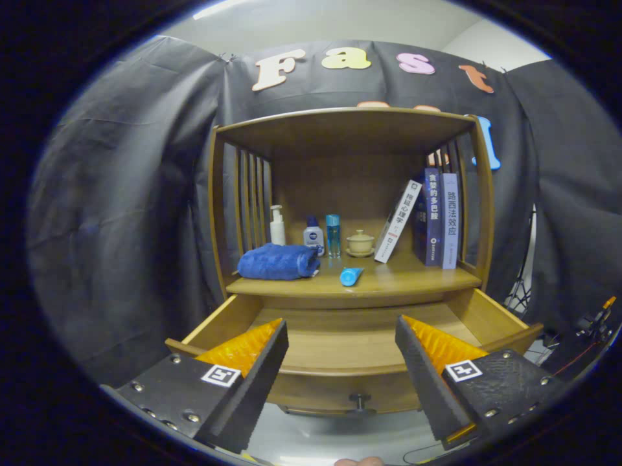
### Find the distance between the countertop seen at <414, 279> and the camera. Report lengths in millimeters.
377 mm.

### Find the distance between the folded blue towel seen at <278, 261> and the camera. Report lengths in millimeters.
438 mm.

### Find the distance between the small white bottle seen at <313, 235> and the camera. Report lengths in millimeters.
637 mm.

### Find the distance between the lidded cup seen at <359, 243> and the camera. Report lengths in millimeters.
586 mm.

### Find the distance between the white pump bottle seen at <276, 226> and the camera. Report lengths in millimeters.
620 mm.

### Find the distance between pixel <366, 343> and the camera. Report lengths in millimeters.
345 mm.

